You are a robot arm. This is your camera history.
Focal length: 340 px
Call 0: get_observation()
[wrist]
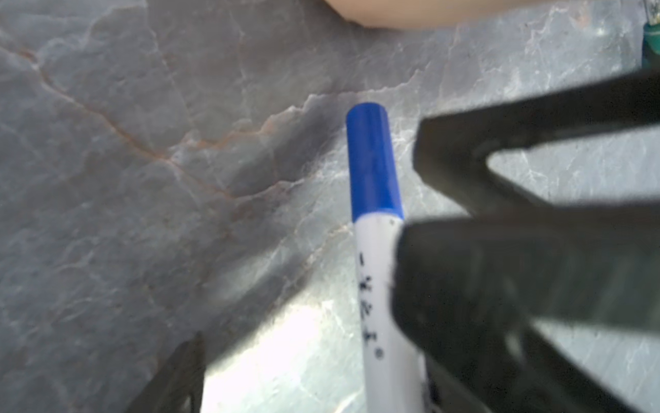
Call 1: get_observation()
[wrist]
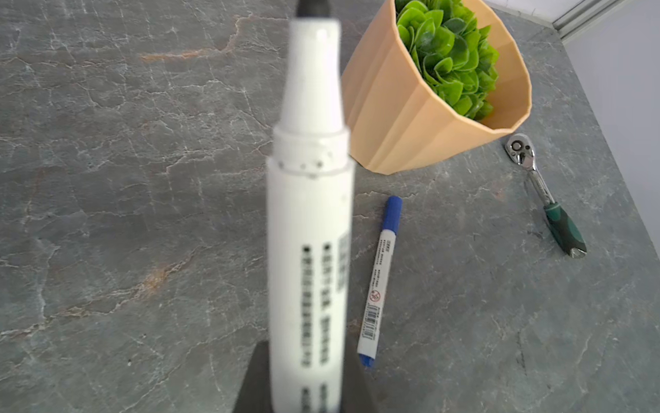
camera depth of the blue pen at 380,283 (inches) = 11.9
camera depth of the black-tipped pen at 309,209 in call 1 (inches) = 2.0
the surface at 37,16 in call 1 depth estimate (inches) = 9.0
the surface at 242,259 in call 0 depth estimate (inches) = 4.1
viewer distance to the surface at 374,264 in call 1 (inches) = 12.5
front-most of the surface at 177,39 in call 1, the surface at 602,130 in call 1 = surface at 177,39 in call 1
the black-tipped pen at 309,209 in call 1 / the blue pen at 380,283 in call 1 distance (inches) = 10.2
